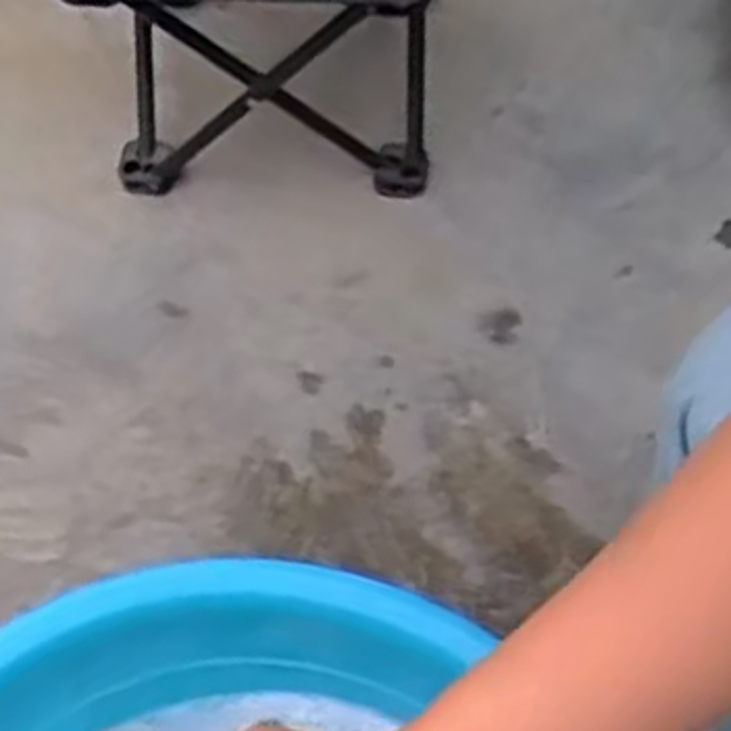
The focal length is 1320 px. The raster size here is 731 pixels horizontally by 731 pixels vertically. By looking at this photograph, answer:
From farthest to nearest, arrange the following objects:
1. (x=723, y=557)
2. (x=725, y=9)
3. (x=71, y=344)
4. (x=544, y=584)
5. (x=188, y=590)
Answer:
(x=725, y=9), (x=71, y=344), (x=544, y=584), (x=188, y=590), (x=723, y=557)

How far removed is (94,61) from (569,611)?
31.68 inches

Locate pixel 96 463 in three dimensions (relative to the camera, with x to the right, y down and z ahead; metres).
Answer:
(-0.194, 0.071, 0.957)

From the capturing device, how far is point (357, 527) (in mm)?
928

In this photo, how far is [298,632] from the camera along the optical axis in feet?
2.399

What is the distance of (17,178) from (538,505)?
49.7 cm

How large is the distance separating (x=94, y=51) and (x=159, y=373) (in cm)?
29.1

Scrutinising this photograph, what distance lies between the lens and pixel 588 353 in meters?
0.990

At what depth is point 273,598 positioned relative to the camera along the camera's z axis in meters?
0.716

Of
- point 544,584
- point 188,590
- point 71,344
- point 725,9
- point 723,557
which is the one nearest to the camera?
point 723,557

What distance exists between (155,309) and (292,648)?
37.2cm

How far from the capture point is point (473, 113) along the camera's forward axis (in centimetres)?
110.0

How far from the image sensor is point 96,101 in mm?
1095

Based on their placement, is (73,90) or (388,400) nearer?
(388,400)

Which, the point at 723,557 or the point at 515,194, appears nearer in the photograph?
the point at 723,557

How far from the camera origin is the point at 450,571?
2.959ft

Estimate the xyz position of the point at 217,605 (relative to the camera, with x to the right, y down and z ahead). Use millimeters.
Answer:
(-80, 130, 719)

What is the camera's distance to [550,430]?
0.959 m

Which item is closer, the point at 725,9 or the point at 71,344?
the point at 71,344

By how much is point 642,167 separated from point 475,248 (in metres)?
0.165

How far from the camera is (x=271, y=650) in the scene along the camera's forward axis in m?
0.744

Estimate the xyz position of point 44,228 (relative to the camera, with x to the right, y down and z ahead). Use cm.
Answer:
(-25.6, -11.0, 106.0)

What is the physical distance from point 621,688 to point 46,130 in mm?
814
